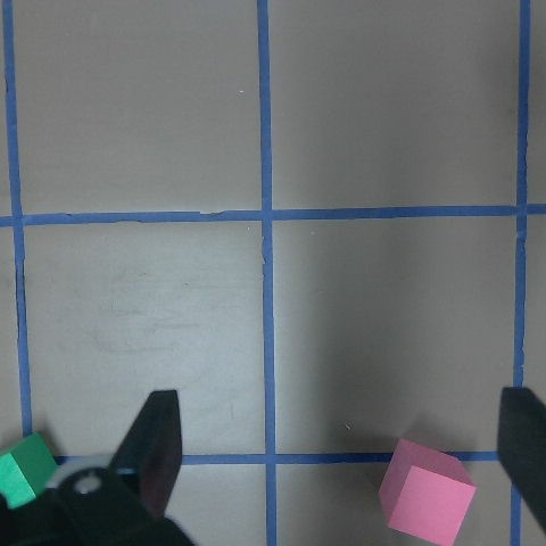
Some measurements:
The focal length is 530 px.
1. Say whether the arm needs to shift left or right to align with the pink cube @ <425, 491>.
Looks like right.
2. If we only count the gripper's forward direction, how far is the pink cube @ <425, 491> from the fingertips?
I'd say 27 cm.
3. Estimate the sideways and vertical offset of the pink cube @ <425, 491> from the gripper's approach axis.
It's 9 cm right and 21 cm down.
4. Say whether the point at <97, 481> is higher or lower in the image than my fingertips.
In the image, the point at <97, 481> appears lower than the fingertips.
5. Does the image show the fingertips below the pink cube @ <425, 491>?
No.
